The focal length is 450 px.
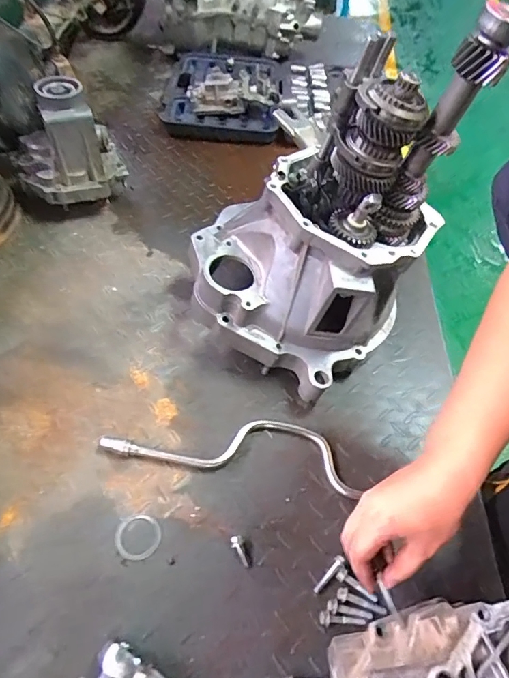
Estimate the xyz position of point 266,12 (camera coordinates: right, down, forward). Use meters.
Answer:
(0.034, -0.925, 1.262)

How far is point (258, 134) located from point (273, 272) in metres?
0.617

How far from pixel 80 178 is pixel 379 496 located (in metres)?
0.726

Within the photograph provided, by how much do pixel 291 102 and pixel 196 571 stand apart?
3.369 ft

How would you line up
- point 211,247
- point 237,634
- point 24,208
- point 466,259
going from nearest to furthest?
point 237,634, point 211,247, point 24,208, point 466,259

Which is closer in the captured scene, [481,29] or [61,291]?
[481,29]

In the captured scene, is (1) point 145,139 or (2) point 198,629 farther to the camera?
(1) point 145,139

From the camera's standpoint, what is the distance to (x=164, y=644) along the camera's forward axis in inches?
18.10

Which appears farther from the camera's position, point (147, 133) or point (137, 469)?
point (147, 133)

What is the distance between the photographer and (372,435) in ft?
2.028

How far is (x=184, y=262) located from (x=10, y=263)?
0.971 ft

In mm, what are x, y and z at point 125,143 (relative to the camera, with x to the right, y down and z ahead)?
(-292, -442, 1008)

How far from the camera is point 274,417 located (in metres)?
0.622

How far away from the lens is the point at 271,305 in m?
0.593

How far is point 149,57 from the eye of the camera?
128.6cm

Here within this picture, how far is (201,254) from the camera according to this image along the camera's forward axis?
67.6cm

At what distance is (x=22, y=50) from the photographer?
801 mm

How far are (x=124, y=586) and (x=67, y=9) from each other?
1257 mm

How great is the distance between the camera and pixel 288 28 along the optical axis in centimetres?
131.9

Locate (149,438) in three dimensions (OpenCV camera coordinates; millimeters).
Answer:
(-139, 132, 588)

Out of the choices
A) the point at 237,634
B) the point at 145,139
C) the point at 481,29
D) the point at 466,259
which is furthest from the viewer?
the point at 466,259

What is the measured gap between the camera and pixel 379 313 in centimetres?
63.0

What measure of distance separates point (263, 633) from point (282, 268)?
419 millimetres
